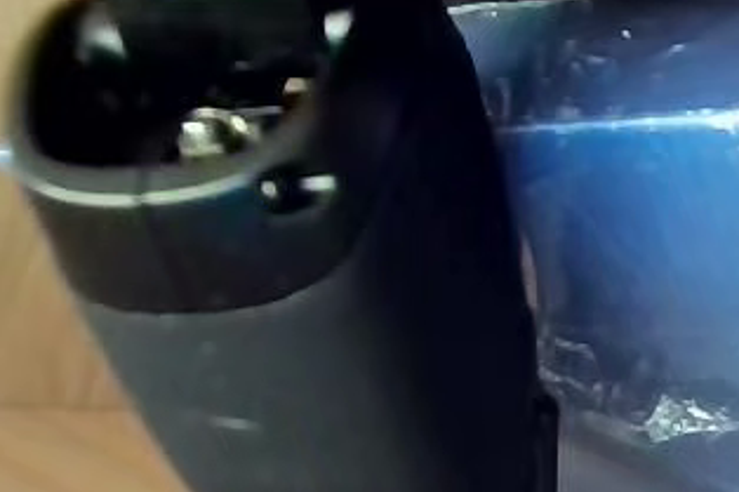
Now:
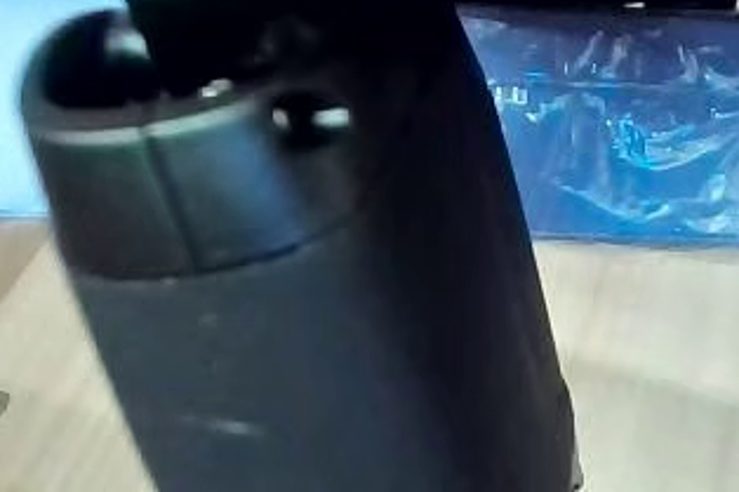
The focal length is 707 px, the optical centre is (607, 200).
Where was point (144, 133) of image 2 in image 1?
on the gripper
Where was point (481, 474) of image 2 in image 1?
on the gripper
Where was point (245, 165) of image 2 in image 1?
moved
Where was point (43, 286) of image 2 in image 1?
hidden
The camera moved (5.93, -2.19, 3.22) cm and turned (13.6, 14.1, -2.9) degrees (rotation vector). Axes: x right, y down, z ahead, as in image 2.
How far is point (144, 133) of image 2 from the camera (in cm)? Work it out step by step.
Match in image 1: it moves with the camera, so can't triangulate
Depth ≈ 4.2 cm
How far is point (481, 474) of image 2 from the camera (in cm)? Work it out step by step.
Match in image 1: it moves with the camera, so can't triangulate
Depth ≈ 5.9 cm
